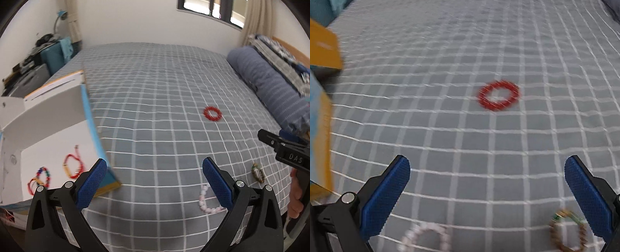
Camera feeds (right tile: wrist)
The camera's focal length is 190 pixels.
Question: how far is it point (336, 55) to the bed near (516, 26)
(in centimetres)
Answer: About 55.4 cm

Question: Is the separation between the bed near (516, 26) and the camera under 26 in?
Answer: Yes

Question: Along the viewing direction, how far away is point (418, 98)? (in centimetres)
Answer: About 36.0 cm

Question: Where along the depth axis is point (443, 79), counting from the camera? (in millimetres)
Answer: About 387 mm

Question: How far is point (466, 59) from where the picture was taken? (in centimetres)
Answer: About 42.2 cm

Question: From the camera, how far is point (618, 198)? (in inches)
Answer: About 2.3 in

